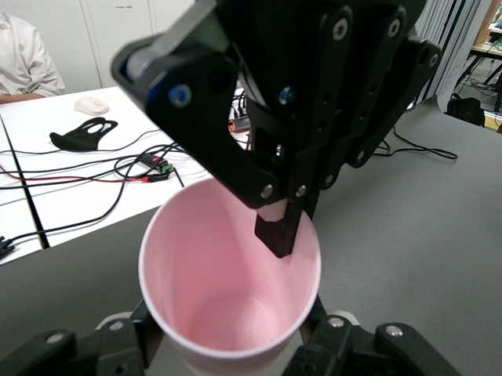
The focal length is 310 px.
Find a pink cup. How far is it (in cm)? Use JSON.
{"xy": [229, 301], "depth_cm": 19.6}
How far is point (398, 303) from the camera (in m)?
0.42
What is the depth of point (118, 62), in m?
0.09
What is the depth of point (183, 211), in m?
0.14
